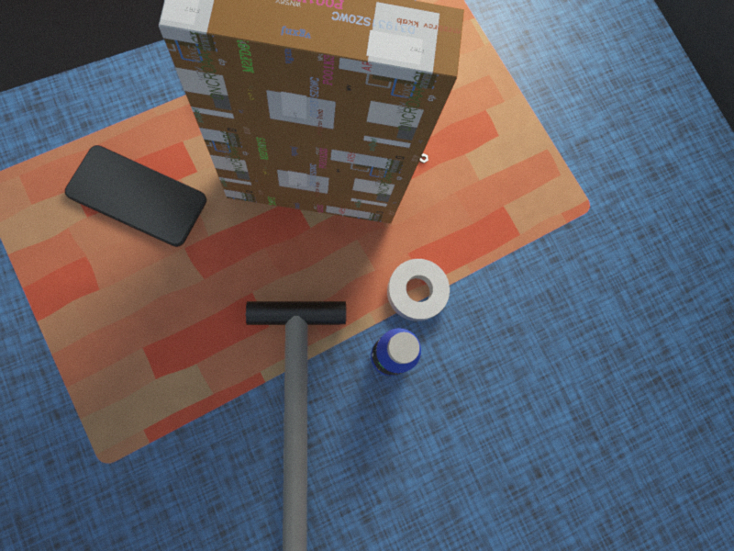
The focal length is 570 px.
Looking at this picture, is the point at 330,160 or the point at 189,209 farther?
the point at 189,209

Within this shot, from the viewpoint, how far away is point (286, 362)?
0.62 metres

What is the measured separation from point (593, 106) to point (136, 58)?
1.927 feet

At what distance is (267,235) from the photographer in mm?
672

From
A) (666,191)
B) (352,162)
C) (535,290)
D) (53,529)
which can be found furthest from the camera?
(666,191)

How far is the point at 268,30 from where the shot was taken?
1.231ft

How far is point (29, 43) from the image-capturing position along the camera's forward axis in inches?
65.06

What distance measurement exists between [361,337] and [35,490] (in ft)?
1.23

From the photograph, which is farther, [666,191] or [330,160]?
[666,191]

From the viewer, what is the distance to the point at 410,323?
2.189 ft

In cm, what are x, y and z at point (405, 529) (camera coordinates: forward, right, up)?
(61.7, 4.1, -27.4)

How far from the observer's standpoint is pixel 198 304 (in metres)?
0.65

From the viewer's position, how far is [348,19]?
0.38 metres

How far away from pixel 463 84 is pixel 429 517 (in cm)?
52.8

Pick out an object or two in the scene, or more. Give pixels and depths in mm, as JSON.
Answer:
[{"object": "bottle", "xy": [395, 352], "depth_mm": 558}, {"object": "hammer", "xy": [295, 400], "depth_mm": 610}, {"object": "phone", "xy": [136, 196], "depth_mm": 659}]

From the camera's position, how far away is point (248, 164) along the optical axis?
0.57 m

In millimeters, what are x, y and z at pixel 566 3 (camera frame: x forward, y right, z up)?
(787, 275, 374)

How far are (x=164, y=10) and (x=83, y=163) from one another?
0.35 metres
